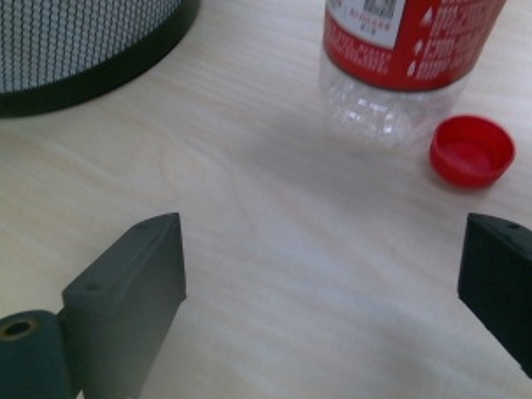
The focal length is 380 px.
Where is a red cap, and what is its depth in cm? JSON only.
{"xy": [471, 150], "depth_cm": 17.2}
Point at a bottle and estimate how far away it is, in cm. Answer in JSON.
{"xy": [402, 44], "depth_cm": 13.0}
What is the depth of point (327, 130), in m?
0.184
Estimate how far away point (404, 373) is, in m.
0.129
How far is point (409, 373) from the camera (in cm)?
12.9
